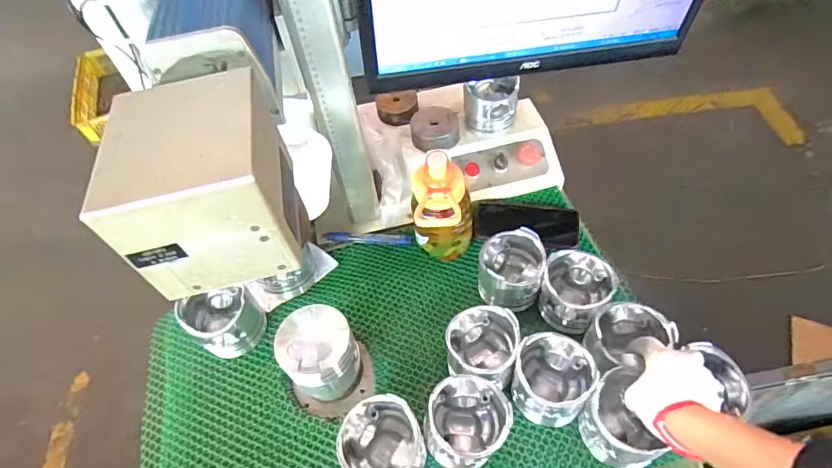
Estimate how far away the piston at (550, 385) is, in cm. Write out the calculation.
Endpoints: (555, 332), (555, 427)
Actual size: about 11.8 cm
Size in the image = 427 - 332 = 95 px
Focal length: about 460 px
Distance from the camera = focal length * actual size / size in the image = 460 * 11.8 / 95 = 57.1 cm
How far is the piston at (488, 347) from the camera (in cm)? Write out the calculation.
Endpoints: (500, 306), (500, 389)
Actual size: about 10.6 cm
Size in the image = 389 - 306 = 83 px
Distance from the camera = focal length * actual size / size in the image = 460 * 10.6 / 83 = 58.7 cm
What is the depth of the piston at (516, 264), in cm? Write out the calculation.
Endpoints: (516, 229), (516, 312)
Actual size: about 12.0 cm
Size in the image = 312 - 229 = 83 px
Distance from the camera = focal length * actual size / size in the image = 460 * 12.0 / 83 = 66.5 cm
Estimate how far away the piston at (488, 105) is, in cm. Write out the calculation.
Endpoints: (492, 78), (492, 134)
Actual size: about 9.7 cm
Size in the image = 134 - 78 = 56 px
Distance from the camera = focal length * actual size / size in the image = 460 * 9.7 / 56 = 79.7 cm
